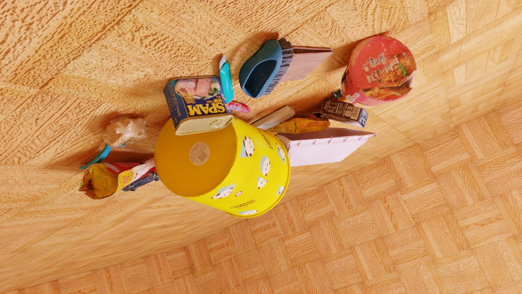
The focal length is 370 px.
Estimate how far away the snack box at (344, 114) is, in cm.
101.9
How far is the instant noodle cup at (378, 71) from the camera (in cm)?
78.3
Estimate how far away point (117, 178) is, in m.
0.81
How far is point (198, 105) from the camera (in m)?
0.62
